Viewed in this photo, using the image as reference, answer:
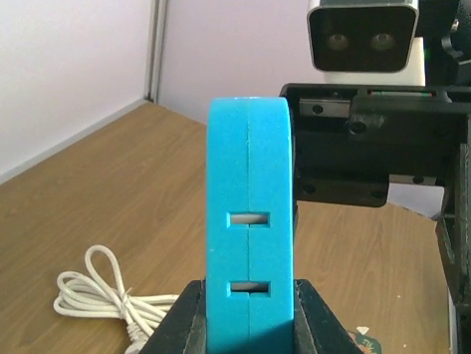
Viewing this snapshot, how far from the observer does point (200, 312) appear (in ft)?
0.251

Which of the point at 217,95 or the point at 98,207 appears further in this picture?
the point at 217,95

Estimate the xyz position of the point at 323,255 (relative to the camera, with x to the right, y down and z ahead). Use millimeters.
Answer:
(144, 128, 638)

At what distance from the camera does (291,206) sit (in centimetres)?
7.3

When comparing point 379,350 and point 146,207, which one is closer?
point 379,350

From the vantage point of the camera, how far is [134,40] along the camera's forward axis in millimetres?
834

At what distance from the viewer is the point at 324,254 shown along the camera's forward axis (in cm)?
64.2

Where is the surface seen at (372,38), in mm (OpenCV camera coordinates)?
(57, -57, 158)

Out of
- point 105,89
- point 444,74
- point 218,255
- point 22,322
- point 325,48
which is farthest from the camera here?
point 105,89

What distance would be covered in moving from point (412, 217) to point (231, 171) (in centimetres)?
78.8

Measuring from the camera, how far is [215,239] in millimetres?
74

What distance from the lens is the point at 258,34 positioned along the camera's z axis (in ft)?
2.607

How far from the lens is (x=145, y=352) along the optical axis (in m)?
0.062

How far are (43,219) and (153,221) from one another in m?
0.160

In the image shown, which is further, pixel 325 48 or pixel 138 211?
pixel 138 211

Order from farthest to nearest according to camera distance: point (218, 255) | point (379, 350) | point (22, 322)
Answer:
1. point (22, 322)
2. point (379, 350)
3. point (218, 255)

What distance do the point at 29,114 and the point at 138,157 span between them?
0.196m

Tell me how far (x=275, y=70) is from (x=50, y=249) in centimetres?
54.0

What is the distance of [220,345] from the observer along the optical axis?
72mm

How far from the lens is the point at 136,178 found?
2.288ft

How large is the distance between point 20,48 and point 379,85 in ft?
1.847

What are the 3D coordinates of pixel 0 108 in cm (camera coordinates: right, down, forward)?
(-35.3, -10.3, 59.1)

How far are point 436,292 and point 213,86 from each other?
611mm
